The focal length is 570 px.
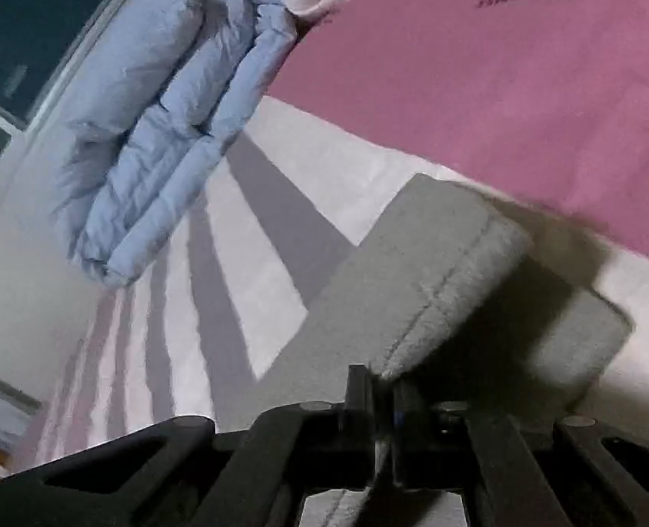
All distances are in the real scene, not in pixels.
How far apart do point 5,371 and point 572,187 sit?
2.012m

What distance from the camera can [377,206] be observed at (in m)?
0.328

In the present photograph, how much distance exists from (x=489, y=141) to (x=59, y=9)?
1.740m

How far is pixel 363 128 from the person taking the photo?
420 millimetres

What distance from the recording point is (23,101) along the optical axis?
5.243ft

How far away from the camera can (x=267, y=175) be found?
0.561 meters

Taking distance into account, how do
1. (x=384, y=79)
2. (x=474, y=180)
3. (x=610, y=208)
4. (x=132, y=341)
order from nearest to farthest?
(x=610, y=208)
(x=474, y=180)
(x=384, y=79)
(x=132, y=341)

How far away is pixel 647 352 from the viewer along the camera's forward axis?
14.5cm

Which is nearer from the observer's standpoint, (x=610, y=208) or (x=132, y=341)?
(x=610, y=208)

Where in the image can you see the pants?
[442, 280]

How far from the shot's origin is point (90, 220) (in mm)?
878

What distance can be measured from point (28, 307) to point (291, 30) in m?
1.389

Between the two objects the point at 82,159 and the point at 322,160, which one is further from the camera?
the point at 82,159

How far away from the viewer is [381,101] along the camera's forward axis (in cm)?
41.6

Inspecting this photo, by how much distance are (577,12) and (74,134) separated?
763 millimetres

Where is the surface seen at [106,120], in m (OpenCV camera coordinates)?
(-0.339, -0.215, 0.819)

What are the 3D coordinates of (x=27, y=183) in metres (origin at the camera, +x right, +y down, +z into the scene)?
(-0.952, -0.245, 1.637)

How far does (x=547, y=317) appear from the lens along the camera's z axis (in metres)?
0.167
